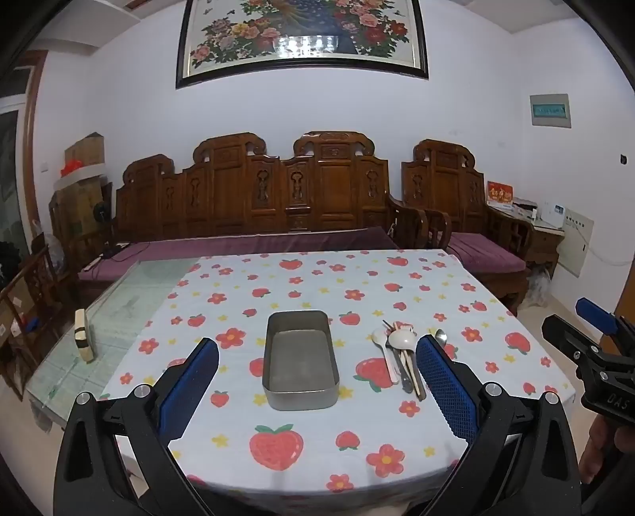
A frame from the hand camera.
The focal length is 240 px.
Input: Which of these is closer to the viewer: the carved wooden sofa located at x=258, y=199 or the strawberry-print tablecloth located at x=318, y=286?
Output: the strawberry-print tablecloth
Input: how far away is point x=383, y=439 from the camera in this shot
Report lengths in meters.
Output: 0.30 m
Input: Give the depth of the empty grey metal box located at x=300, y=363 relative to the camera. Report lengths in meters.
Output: 0.44 m
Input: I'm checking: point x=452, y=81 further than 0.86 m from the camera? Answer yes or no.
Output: yes
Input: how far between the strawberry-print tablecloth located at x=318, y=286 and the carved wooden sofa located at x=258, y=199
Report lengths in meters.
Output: 1.01 m
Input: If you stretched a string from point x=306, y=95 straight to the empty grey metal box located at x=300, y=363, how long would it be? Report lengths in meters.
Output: 1.57 m
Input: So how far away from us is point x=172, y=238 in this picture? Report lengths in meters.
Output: 1.53 m
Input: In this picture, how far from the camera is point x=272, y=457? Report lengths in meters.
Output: 0.27 m
